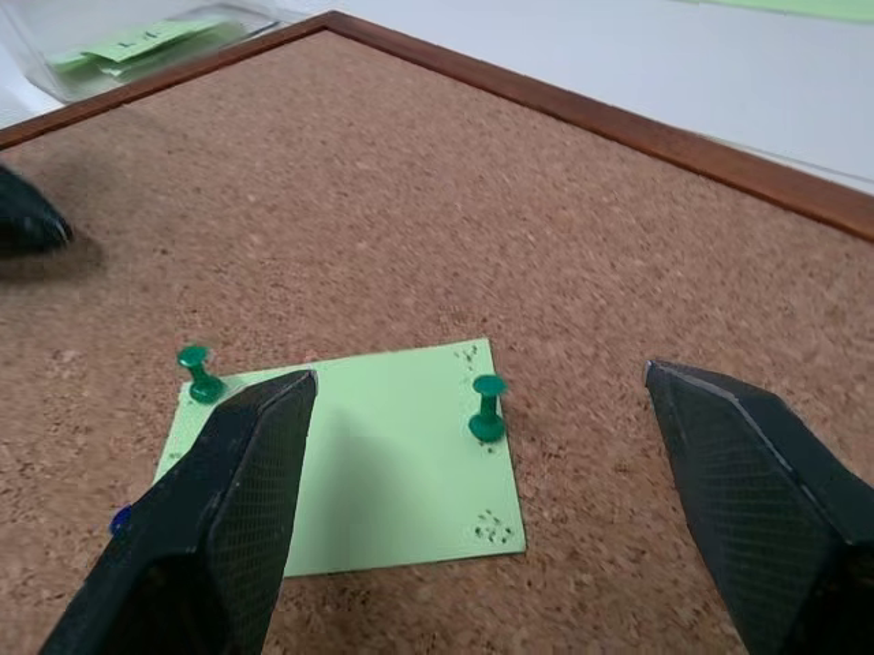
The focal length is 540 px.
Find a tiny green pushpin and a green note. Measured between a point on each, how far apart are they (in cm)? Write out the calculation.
Tiny green pushpin: at (486, 426), depth ≈ 11.1 cm
Green note: at (402, 487), depth ≈ 10.7 cm
Difference in the image plane ≈ 2.1 cm
Depth difference = 11.1 - 10.7 = 0.4 cm
Straight-line distance = √(difference in the image plane² + depth difference²) = √(2.1² + 0.4²) = 2.1 cm
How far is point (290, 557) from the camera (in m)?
0.100
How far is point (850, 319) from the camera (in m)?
0.126
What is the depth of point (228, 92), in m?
0.253
